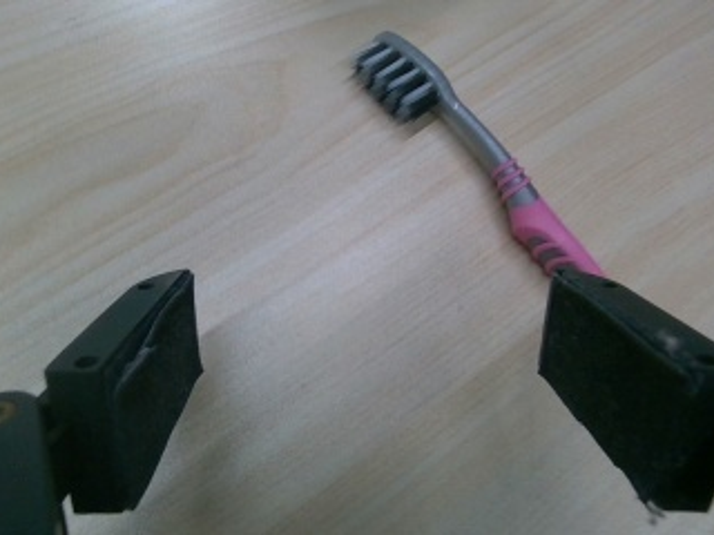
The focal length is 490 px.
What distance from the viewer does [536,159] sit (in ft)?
0.50

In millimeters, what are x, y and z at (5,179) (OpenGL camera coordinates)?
(-94, 24, -122)

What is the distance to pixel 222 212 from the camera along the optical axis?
0.422 feet

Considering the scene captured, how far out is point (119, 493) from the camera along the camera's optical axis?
0.06 meters

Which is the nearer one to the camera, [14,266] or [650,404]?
[650,404]

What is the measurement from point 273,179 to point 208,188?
1.8cm

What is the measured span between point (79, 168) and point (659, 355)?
0.14 metres

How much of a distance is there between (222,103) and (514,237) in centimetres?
9.3

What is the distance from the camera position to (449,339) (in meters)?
0.13

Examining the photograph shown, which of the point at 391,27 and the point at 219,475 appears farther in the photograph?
the point at 391,27

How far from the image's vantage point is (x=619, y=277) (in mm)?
141

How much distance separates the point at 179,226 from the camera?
0.411 ft

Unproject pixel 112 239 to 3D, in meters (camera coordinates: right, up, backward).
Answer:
(-0.063, 0.007, -0.121)

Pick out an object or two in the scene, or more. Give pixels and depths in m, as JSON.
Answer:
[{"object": "brush", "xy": [474, 134], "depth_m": 0.142}]

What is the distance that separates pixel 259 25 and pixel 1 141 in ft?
0.28

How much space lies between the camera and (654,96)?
0.17 meters

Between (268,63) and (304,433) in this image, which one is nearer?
(304,433)

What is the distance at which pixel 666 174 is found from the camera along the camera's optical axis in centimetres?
15.8
